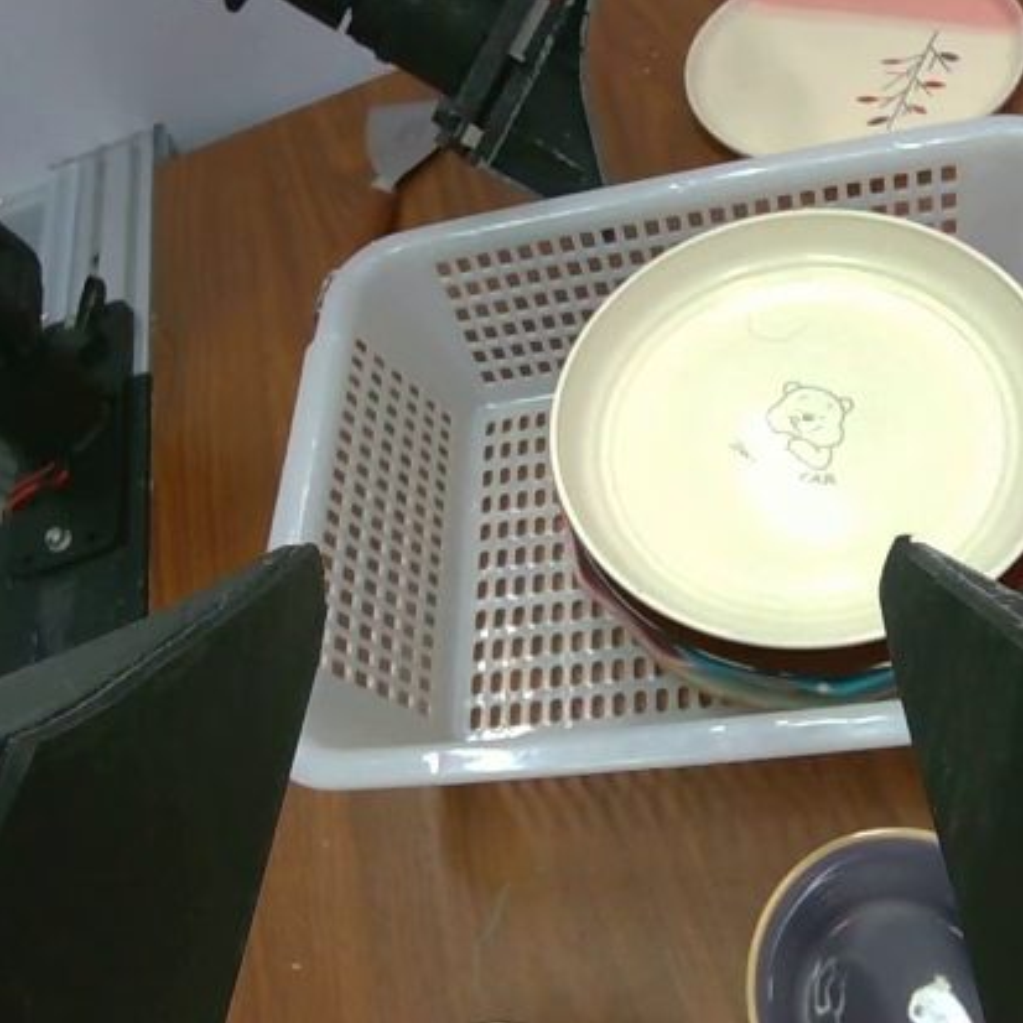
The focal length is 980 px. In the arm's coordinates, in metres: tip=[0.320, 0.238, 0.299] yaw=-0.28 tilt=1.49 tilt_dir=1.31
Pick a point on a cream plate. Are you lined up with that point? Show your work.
Cream plate: pixel (813, 387)
Going straight down, the gripper lands at: (769, 903)
Gap right in the image ≈ 0.043 m
Gap up in the image ≈ 0.181 m
Image right, in the arm's axes = (cos(yaw), sin(yaw)) = (cos(-0.28), sin(-0.28)) = (0.961, -0.276)
Image up, in the arm's axes = (-sin(yaw), cos(yaw)) = (0.276, 0.961)
Move = gap right × image right + gap up × image up = 0.043 × (0.961, -0.276) + 0.181 × (0.276, 0.961) = (0.091, 0.162) m
Goal = tip + move = (0.320, 0.238) + (0.091, 0.162) = (0.411, 0.400) m
Distance to move = √(0.091² + 0.162²) = 0.186 m
Lined up (within 0.02 m)? 0.186 ≥ 0.02, so no
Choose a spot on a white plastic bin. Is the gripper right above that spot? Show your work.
White plastic bin: pixel (471, 667)
Going straight down, the gripper lands at: (769, 903)
Gap right in the image ≈ -0.127 m
Gap up in the image ≈ 0.106 m
Image right, in the arm's axes = (cos(yaw), sin(yaw)) = (cos(-0.28), sin(-0.28)) = (0.961, -0.276)
Image up, in the arm's axes = (-sin(yaw), cos(yaw)) = (0.276, 0.961)
Move = gap right × image right + gap up × image up = -0.127 × (0.961, -0.276) + 0.106 × (0.276, 0.961) = (-0.093, 0.137) m
Goal = tip + move = (0.320, 0.238) + (-0.093, 0.137) = (0.227, 0.375) m
Distance to move = √((-0.093)² + 0.137²) = 0.166 m
Lined up (within 0.02 m)? 0.166 ≥ 0.02, so no
